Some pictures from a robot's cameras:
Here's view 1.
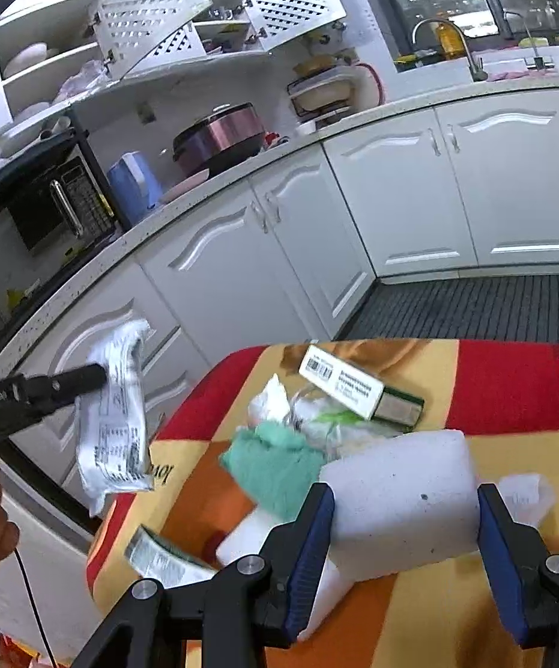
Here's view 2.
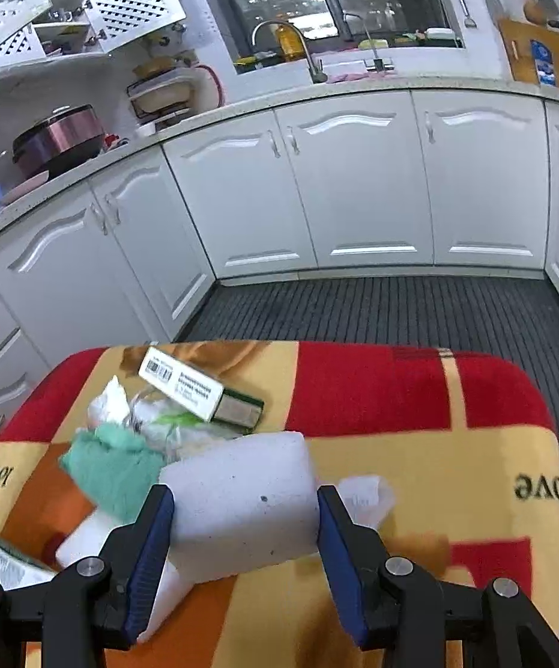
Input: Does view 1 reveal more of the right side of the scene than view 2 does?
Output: No.
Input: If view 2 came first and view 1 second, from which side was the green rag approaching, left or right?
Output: Left.
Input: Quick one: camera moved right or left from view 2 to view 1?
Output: Left.
